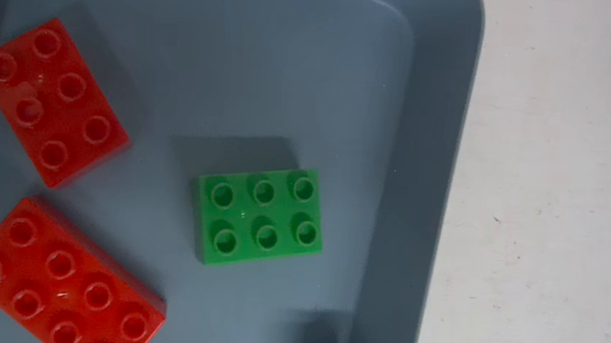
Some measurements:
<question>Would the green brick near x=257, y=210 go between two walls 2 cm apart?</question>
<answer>no</answer>
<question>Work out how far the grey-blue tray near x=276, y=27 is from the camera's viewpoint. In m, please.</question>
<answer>About 0.215 m from the camera.</answer>
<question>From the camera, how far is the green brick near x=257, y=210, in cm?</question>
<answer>Roughly 19.0 cm from the viewpoint.</answer>
